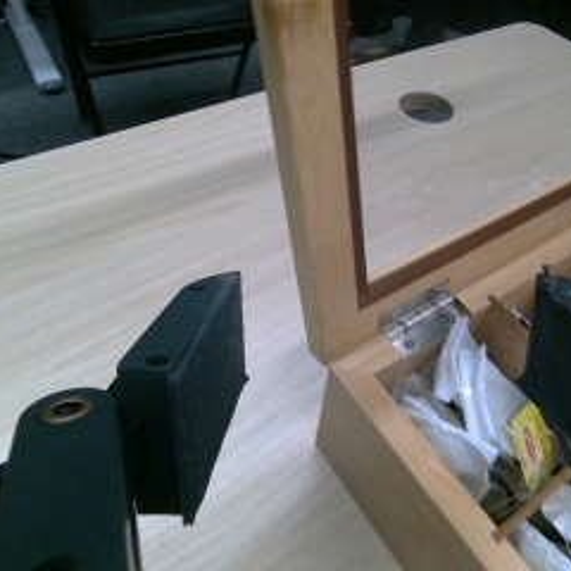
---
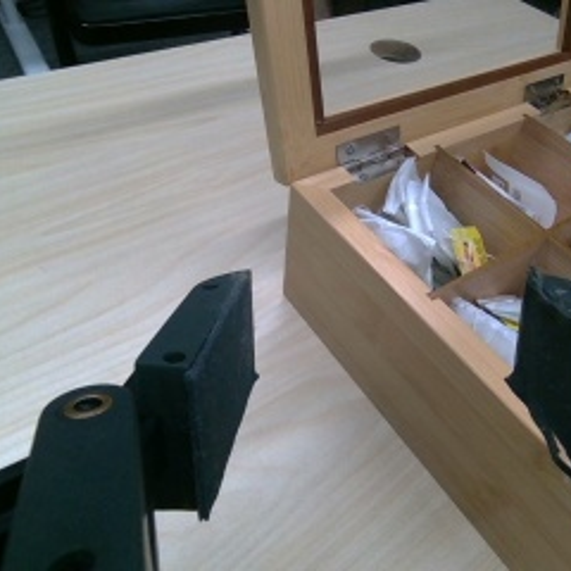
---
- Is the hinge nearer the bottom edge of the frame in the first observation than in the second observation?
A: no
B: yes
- B
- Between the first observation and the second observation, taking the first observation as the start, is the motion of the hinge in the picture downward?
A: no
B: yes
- A
